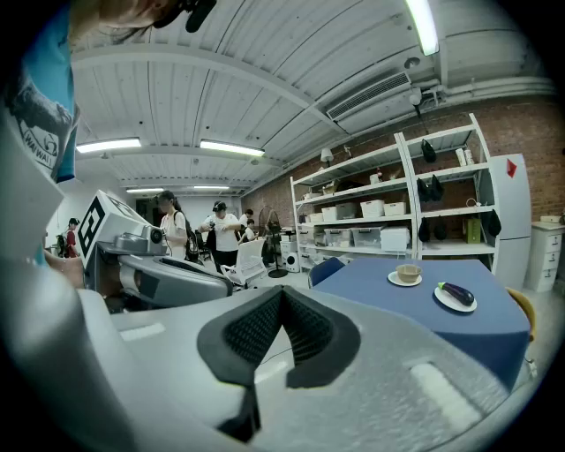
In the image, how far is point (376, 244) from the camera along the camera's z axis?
60.79 inches

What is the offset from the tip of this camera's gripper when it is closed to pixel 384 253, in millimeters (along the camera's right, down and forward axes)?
(1257, 351, 1271)

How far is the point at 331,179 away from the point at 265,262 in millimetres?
2431

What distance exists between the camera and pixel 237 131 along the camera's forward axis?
2.173m

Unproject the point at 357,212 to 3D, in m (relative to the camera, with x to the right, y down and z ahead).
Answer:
(1.134, -0.131, 1.870)

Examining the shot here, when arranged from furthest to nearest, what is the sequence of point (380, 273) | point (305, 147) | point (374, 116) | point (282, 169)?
point (282, 169) → point (305, 147) → point (374, 116) → point (380, 273)

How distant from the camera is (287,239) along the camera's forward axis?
10.322 ft

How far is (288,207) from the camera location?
374.5 centimetres

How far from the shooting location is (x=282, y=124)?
2.112 m

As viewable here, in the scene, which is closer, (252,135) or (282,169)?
(252,135)

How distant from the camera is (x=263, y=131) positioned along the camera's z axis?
89.96 inches

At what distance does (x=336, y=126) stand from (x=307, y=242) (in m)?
2.180

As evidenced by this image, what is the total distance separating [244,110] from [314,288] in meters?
2.432

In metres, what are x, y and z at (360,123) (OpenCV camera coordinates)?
(1.267, -1.589, 1.691)

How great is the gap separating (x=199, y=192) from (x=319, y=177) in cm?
460.5

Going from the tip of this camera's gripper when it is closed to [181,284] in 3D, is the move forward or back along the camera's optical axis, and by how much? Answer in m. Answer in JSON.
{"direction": "back", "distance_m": 0.020}

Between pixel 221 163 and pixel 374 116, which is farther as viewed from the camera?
pixel 221 163

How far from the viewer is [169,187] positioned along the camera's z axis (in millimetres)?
3814

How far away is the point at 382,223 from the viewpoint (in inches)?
70.84

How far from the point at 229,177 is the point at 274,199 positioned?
1.826 metres

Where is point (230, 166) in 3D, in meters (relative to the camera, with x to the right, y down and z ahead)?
(-1.530, -1.615, 3.636)

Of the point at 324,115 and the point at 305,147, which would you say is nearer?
the point at 324,115

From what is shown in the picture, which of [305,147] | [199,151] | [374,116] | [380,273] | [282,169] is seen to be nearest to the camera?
[380,273]

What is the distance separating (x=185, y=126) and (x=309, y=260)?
10.668ft

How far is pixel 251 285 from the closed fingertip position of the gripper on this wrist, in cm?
241.0

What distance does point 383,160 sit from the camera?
1622 mm

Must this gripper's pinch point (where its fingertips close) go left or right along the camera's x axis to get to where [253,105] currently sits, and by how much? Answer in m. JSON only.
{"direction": "left", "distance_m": 0.425}
